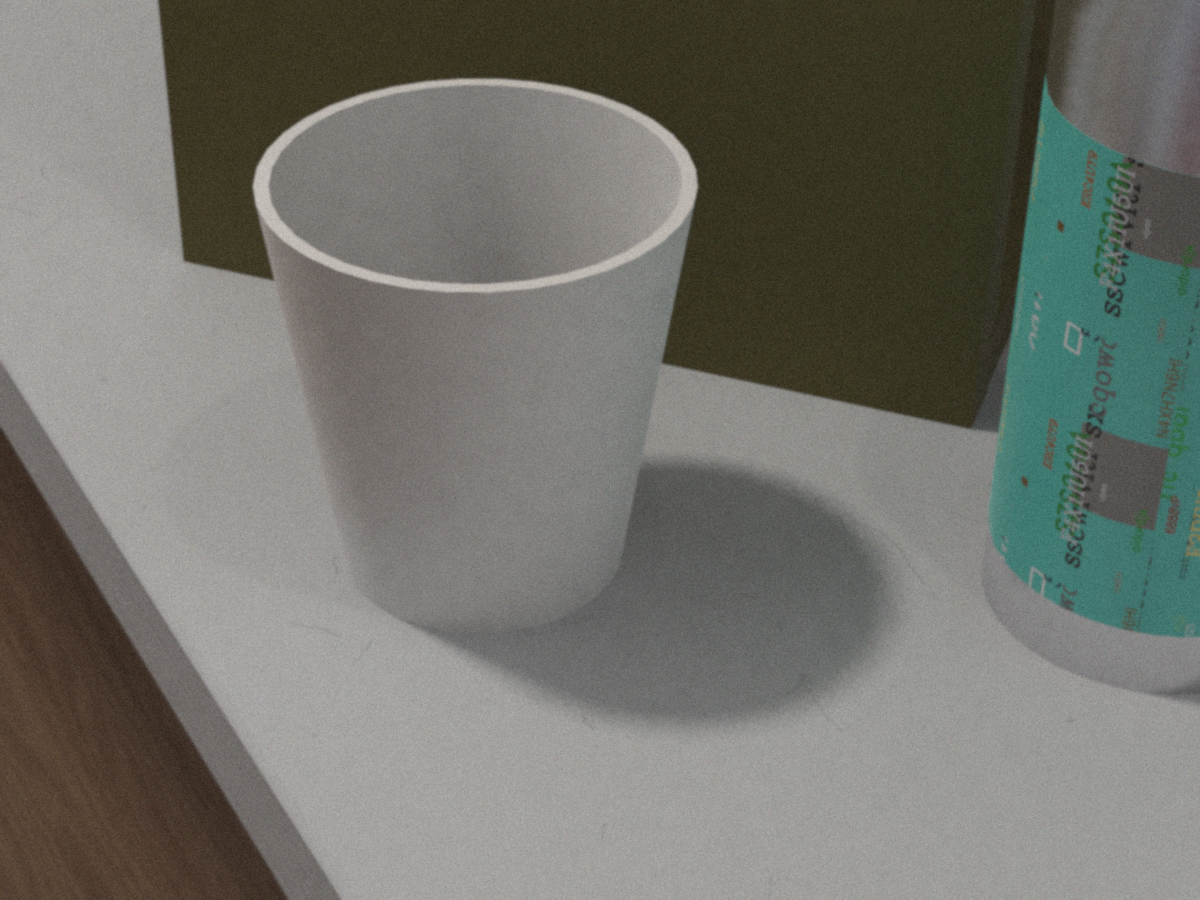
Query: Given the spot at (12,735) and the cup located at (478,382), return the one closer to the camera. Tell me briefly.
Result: The closer one is the cup located at (478,382).
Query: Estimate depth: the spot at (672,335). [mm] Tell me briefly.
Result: Depth: 585 mm.
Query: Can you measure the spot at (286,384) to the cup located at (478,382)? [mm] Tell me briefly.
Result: My estimate is 134 mm.
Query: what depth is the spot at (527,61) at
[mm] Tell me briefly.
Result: I'd say 557 mm.
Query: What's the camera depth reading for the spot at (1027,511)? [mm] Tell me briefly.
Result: About 489 mm from the camera.
